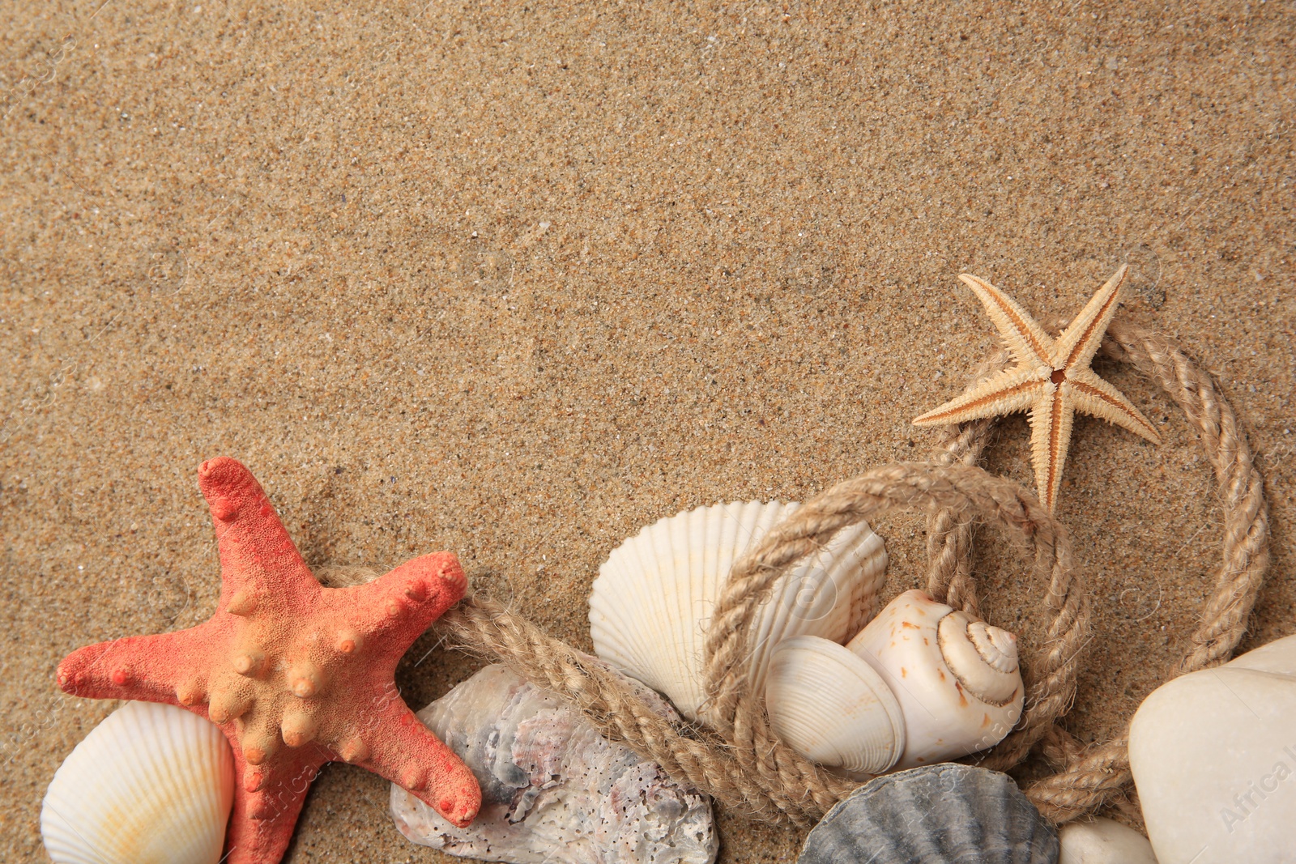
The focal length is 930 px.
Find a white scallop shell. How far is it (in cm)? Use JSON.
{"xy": [693, 579], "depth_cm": 21.4}
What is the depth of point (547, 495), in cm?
23.4
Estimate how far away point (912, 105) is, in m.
0.24
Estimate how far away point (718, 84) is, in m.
0.24
